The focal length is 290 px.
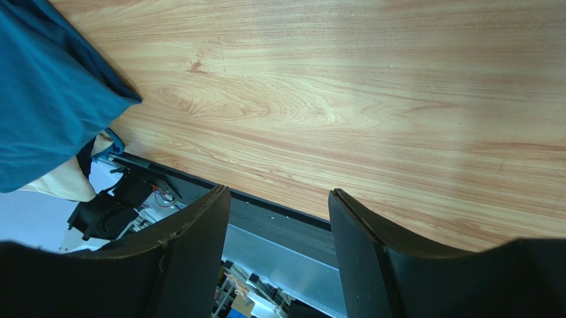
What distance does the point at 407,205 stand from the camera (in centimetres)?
23.6

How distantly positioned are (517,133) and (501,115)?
1.4cm

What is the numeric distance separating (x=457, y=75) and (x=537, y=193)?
92mm

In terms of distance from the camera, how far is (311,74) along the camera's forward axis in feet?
0.59

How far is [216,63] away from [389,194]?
0.17m

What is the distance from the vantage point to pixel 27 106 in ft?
1.02

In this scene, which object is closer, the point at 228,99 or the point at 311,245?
the point at 228,99

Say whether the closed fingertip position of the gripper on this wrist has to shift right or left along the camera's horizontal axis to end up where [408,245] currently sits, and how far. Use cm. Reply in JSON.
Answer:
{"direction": "right", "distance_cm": 3.4}

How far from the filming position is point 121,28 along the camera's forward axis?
246mm

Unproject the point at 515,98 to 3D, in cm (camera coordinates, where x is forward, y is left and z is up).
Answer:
(13.1, -11.0, 2.8)

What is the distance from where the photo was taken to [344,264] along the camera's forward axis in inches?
4.38

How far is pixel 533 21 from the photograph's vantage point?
0.11 m

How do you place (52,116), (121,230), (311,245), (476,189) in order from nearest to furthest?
(476,189)
(52,116)
(311,245)
(121,230)

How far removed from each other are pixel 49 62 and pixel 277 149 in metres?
0.24

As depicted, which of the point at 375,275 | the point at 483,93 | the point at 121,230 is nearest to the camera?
the point at 375,275

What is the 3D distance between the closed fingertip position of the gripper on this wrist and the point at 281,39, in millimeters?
92

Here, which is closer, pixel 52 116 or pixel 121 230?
pixel 52 116

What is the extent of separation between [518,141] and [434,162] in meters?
0.05

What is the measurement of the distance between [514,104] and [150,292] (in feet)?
0.54

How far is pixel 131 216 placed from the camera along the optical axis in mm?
569

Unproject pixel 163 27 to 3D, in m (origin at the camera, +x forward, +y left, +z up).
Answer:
(0.217, 0.089, 0.101)

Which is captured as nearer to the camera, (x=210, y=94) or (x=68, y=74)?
(x=210, y=94)

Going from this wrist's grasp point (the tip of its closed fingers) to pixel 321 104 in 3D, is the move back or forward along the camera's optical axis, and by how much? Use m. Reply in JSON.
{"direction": "forward", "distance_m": 0.047}

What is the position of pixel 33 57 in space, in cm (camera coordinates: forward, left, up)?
(28.4, 24.7, 10.1)

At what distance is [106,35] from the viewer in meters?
0.27

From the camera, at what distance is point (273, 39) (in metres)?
0.17

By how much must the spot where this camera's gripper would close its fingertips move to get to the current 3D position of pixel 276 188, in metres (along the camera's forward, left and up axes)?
(0.191, 0.003, -0.019)
